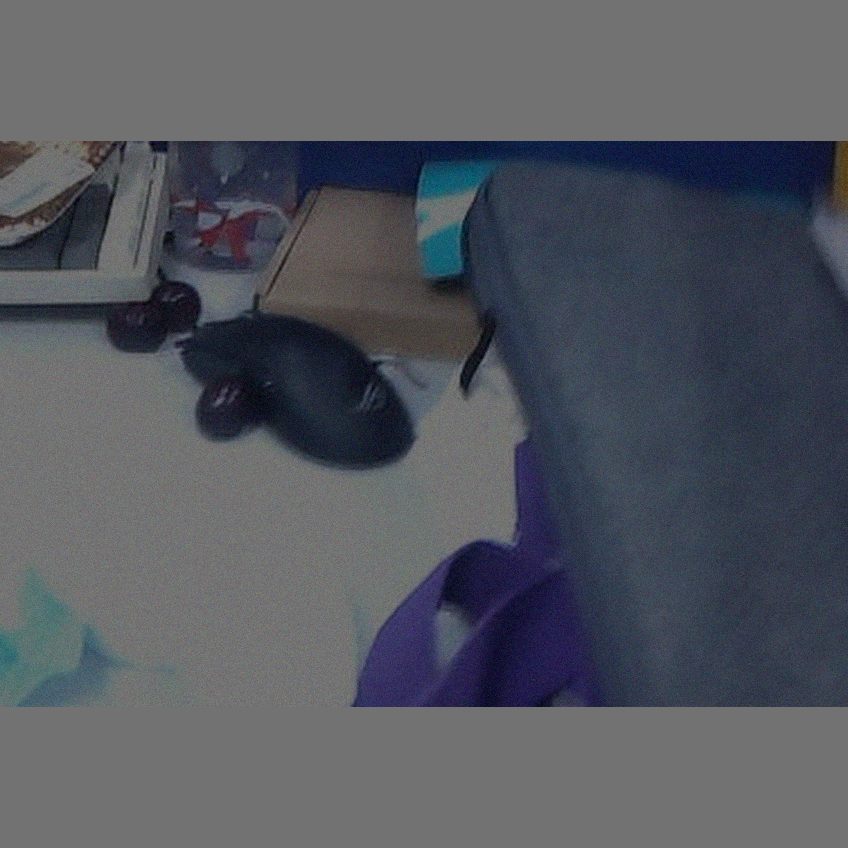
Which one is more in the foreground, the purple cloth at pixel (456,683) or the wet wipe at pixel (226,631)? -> The purple cloth
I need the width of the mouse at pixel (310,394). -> 5.4 cm
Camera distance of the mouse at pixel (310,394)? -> 44.3 cm
